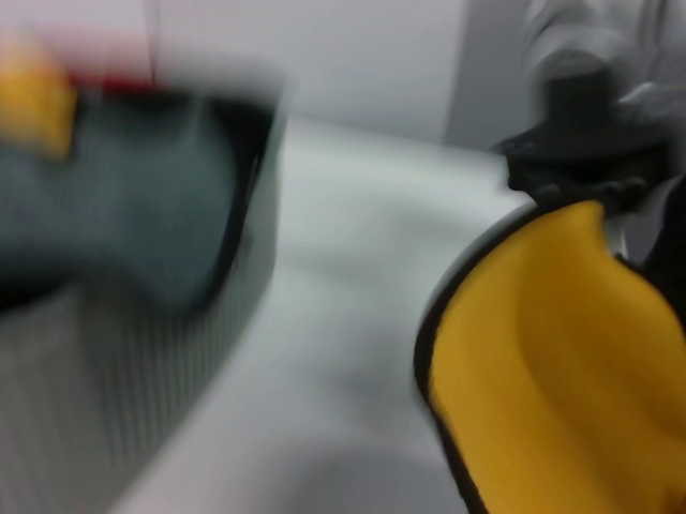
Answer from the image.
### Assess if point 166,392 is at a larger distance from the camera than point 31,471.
yes

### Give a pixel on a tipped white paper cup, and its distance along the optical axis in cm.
not in view

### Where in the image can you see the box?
130,354

